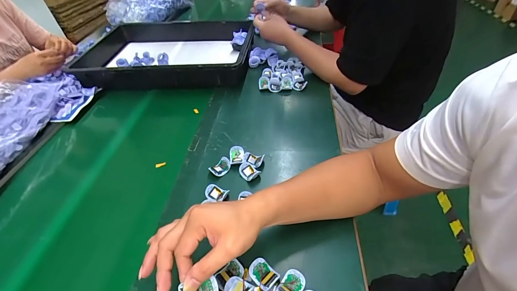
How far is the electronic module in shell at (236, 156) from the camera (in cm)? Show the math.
Edge pixels: (236, 145), (236, 164)
Actual span ≈ 4.0 cm
Apparent span = 164 - 145 = 19 px
Focal length ≈ 250 px
Depth = focal length * actual span / apparent span = 250 * 4.0 / 19 = 52.6 cm
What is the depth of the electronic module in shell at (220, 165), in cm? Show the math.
Edge pixels: (212, 174), (229, 160)
Actual span ≈ 4.4 cm
Apparent span = sqrt((229 - 212)^2 + (174 - 160)^2) = 22 px
Depth = focal length * actual span / apparent span = 250 * 4.4 / 22 = 50.0 cm
